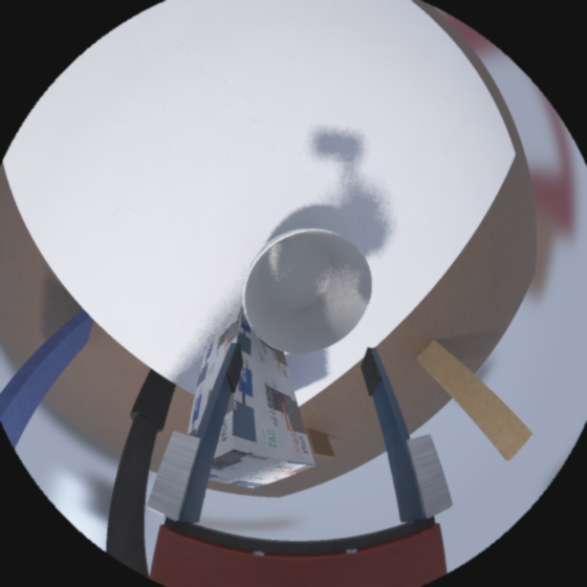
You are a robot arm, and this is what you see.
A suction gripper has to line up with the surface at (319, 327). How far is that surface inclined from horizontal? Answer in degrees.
80 deg

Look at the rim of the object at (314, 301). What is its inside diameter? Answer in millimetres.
127 millimeters

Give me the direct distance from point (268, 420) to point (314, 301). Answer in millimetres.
176 millimeters

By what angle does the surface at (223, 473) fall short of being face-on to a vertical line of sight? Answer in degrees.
0 deg

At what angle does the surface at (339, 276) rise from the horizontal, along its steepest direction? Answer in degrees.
71 deg

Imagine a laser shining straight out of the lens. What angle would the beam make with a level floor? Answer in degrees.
65 deg

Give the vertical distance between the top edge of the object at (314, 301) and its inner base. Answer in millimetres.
78 millimeters

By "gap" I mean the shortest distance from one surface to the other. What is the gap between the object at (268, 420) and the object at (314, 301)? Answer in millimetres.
20 millimeters

